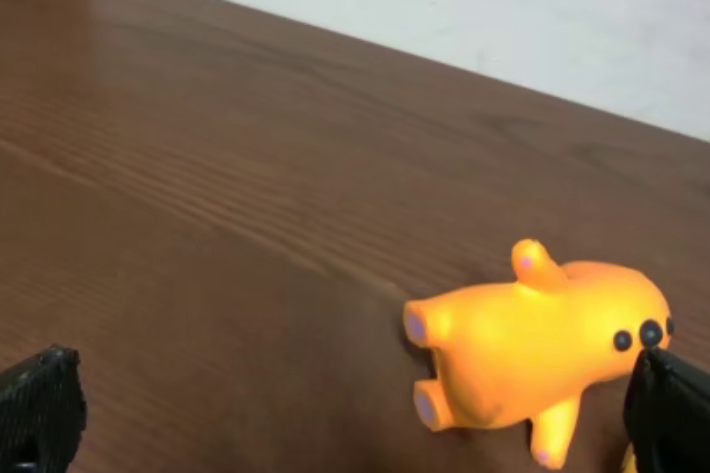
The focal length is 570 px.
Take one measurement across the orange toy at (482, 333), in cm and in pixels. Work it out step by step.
Actual span ≈ 10.9 cm
Edge pixels: (404, 308), (618, 377)
Span in pixels = √((618 - 404)² + (377 - 308)²) = 225 px
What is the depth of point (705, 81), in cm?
54.3
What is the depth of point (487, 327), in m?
0.243
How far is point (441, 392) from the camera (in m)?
0.259
